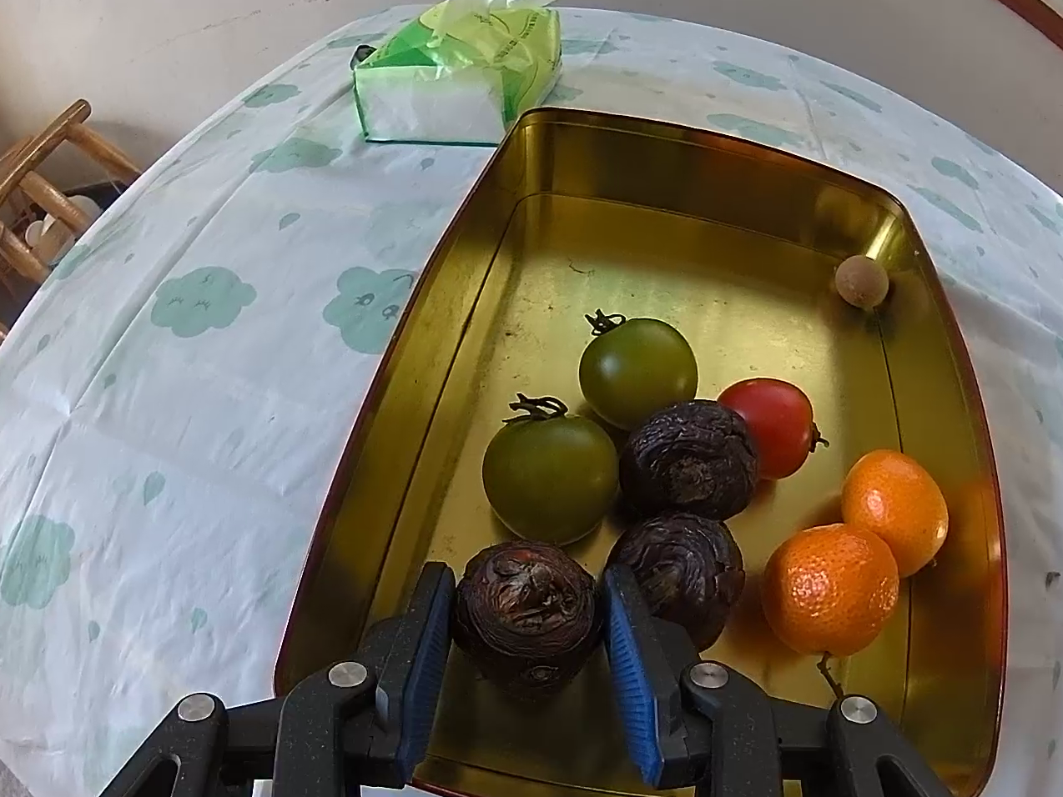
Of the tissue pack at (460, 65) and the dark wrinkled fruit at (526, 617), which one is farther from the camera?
tissue pack

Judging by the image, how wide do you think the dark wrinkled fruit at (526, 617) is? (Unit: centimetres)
3.3

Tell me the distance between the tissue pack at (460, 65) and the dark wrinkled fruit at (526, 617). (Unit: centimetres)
26.3

